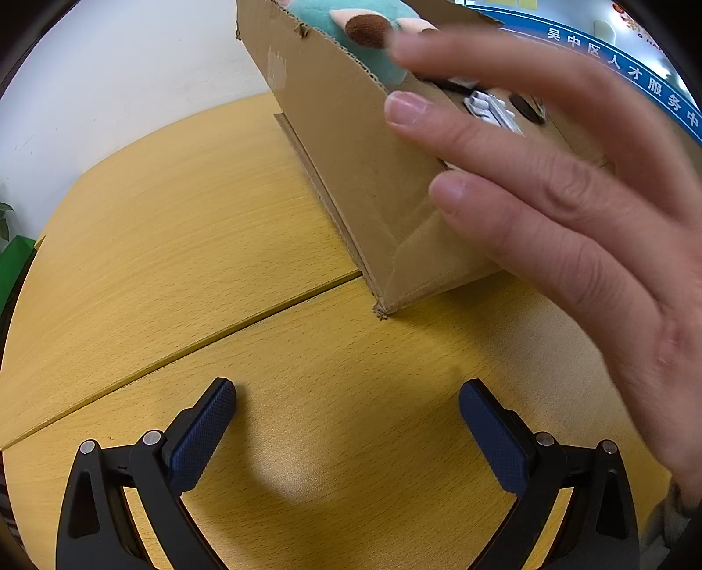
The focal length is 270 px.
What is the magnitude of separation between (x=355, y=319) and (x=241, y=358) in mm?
57

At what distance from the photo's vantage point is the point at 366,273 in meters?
0.14

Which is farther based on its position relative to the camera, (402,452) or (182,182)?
(182,182)

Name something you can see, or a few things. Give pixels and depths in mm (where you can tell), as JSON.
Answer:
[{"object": "worktop", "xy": [175, 245], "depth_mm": 163}, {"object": "cardboard box", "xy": [351, 144]}]

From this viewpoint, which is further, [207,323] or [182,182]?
[182,182]

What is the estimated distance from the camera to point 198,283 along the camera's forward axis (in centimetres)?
13.9

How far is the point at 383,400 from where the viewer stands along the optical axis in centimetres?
10.8

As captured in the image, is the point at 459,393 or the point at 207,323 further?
the point at 207,323

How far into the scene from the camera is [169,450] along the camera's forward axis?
5.8 centimetres

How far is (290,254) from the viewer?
0.497ft

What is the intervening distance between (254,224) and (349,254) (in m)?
0.07

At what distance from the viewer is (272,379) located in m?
0.11

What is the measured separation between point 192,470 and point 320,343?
0.252 feet

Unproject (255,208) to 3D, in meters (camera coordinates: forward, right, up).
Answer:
(0.182, -0.067, 0.070)

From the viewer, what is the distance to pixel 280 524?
78 millimetres

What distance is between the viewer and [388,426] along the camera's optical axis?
4.04 inches

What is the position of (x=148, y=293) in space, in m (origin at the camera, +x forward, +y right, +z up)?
(0.138, -0.127, 0.006)

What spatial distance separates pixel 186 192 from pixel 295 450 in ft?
0.80
